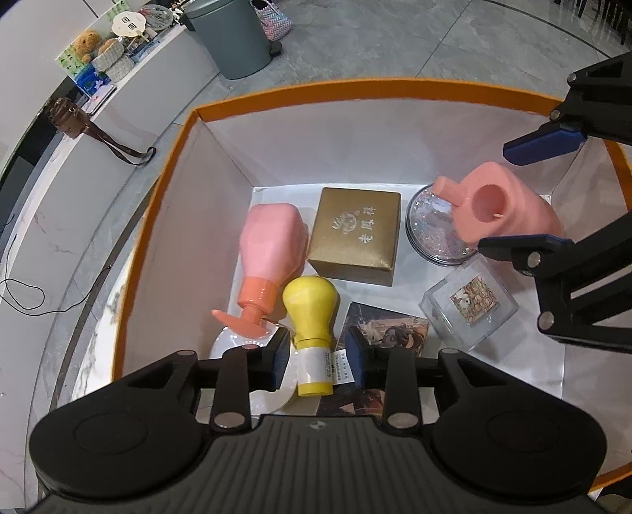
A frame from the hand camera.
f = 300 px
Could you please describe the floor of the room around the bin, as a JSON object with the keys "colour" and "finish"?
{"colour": "grey", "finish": "shiny, tile-like"}
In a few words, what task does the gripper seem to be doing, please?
Picking up or placing items in a bin
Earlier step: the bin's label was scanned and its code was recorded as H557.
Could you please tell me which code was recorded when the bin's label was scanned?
The recorded code was H557.
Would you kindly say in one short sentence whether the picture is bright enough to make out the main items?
Yes, the picture is well lit and the main items are easy to make out.
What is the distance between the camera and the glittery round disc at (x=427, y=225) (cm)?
21.9 cm.
